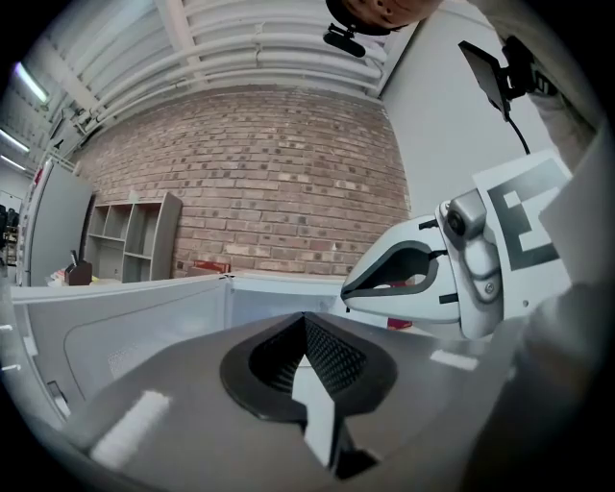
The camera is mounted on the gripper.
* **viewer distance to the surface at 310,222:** 0.720 m
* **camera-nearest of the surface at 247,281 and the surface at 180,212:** the surface at 247,281
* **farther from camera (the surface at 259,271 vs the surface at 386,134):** the surface at 386,134
